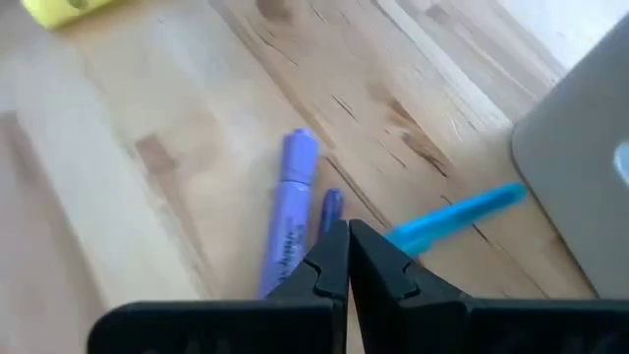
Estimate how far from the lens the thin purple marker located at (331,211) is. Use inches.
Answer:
6.1
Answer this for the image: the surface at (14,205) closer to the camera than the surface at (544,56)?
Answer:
Yes.
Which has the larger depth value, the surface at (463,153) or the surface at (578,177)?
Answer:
surface at (463,153)
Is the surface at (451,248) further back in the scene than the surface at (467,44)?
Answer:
No.
